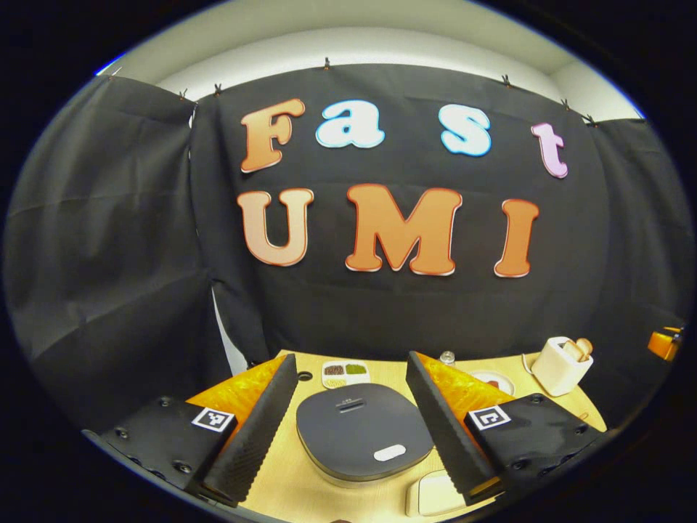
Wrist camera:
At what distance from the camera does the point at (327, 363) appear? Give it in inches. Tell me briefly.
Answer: Looks like 30.0 in.
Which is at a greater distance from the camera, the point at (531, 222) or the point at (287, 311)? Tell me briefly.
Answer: The more distant is the point at (287, 311).
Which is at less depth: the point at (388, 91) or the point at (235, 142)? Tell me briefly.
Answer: Closer: the point at (388, 91)
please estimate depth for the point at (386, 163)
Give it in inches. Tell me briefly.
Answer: 26.4 in, roughly.
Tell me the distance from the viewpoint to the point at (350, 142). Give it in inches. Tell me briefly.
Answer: Roughly 26.6 in from the viewpoint.
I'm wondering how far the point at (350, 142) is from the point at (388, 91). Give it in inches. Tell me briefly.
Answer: Somewhere around 11.2 in.
